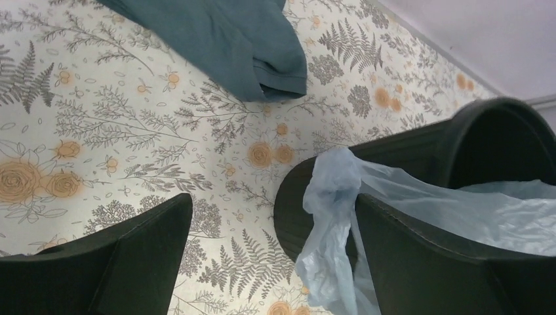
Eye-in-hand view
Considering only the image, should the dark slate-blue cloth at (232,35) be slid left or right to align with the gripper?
right
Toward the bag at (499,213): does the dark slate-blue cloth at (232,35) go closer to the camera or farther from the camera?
closer
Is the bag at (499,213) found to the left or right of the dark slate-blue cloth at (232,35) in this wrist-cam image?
right
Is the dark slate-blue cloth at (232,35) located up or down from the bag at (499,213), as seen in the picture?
up
